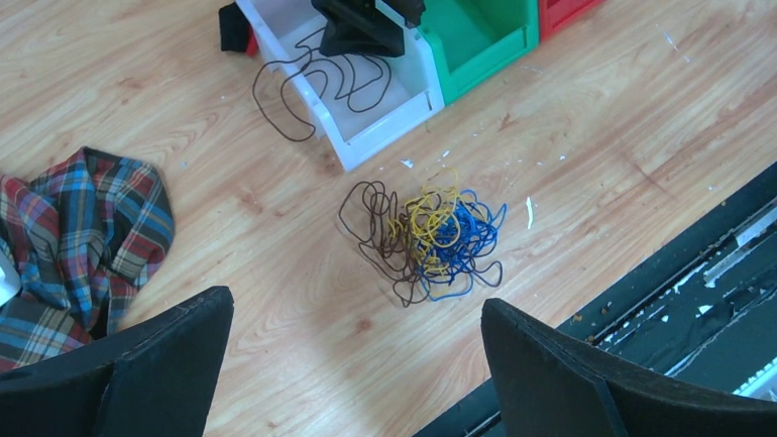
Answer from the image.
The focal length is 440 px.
In the photo, the white bin near (285,20) is found to the left of the gripper.
The arm's lateral step to align the jaws with the plaid cloth near (80,224) is two hundred fifty-one millimetres to the left.
Only counting the approach direction, the white bin near (285,20) is forward of the fingertip plane by three hundred eighty-five millimetres.
